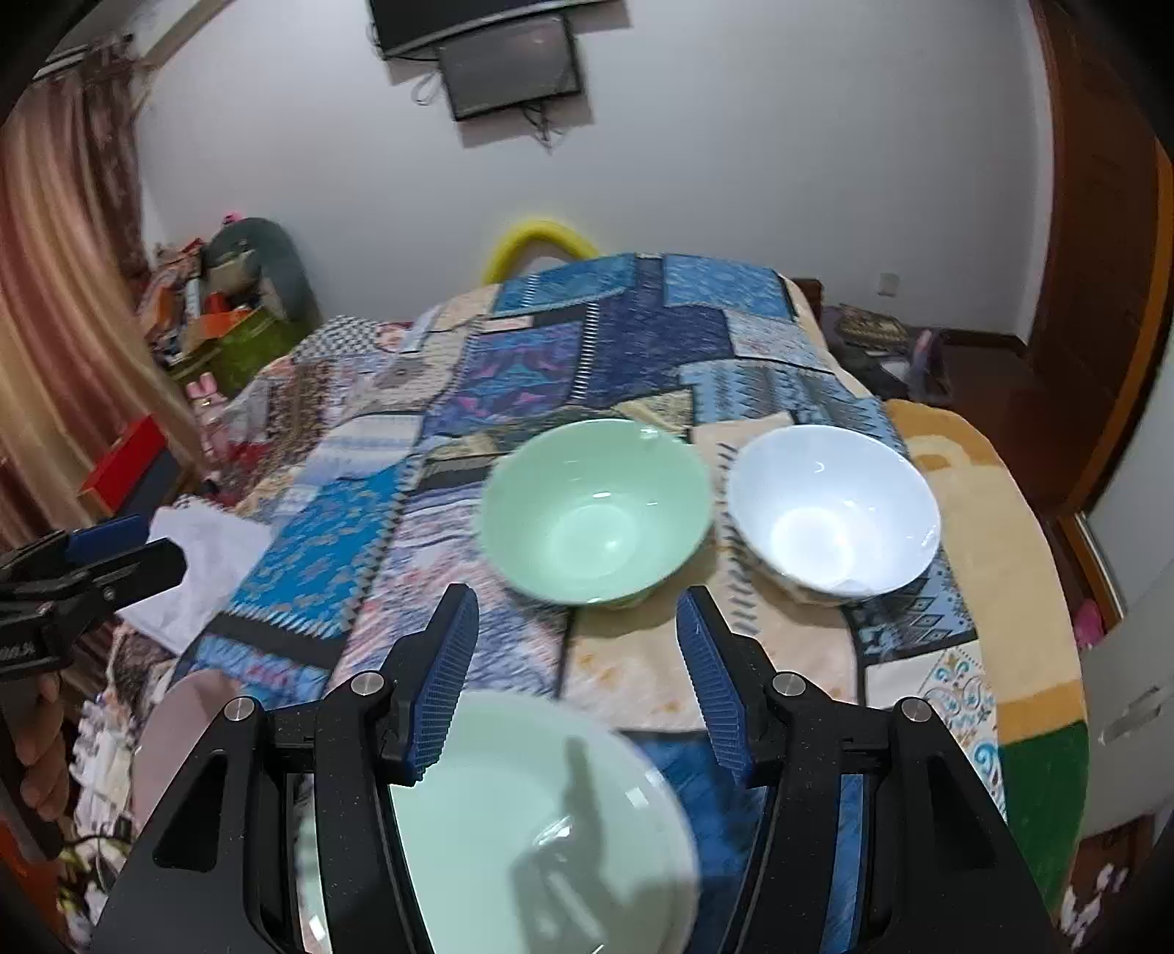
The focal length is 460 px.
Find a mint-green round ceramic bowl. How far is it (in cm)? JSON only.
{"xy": [595, 507], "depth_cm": 33.1}
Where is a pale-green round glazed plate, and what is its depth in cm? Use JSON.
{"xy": [529, 823], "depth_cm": 17.5}
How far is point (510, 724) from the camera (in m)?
0.202
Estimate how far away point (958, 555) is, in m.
0.216
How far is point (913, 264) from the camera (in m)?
1.198
